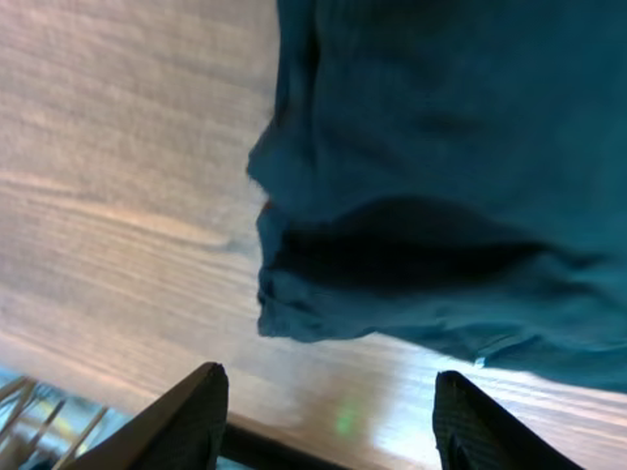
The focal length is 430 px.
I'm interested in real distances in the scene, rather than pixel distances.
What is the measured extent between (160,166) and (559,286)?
0.200 metres

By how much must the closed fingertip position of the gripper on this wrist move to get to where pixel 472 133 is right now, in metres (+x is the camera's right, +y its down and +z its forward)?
(0.057, -0.073, 0.065)

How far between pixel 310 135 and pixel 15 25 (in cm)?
14.5

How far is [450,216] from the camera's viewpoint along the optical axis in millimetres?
184

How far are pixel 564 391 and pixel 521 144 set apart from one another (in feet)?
0.486

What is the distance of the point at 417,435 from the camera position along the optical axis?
11.40 inches

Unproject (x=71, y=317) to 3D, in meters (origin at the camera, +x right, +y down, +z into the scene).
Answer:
(-0.190, 0.065, 0.341)

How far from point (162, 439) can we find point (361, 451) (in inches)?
11.81

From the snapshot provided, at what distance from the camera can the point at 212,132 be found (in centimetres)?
19.7

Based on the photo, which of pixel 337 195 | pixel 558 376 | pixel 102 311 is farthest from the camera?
pixel 102 311

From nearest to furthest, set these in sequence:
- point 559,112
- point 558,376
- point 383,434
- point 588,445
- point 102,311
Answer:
point 559,112, point 558,376, point 588,445, point 383,434, point 102,311

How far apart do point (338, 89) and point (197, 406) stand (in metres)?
0.126

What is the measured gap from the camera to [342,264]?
21.5 cm

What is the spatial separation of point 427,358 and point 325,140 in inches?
5.54

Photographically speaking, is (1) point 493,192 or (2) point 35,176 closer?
(1) point 493,192

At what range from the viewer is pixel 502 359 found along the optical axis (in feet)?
0.725

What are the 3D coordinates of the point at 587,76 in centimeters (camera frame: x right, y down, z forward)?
(9.1, -5.3, 13.6)

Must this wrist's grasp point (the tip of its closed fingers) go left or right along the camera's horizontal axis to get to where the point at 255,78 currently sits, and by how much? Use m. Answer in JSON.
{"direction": "left", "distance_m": 0.027}

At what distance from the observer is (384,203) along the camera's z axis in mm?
190

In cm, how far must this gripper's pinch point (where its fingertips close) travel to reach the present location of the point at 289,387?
22.1

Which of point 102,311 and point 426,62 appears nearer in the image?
point 426,62

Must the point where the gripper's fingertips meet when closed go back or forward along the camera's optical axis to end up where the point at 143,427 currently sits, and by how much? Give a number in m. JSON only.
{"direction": "back", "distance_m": 0.030}

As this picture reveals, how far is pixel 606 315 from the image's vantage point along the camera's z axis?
7.22 inches

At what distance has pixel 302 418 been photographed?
322 mm

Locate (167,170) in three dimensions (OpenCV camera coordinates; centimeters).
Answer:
(-7.4, -3.3, 22.0)

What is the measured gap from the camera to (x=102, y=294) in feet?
1.007

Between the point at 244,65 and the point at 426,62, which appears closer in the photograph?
the point at 426,62
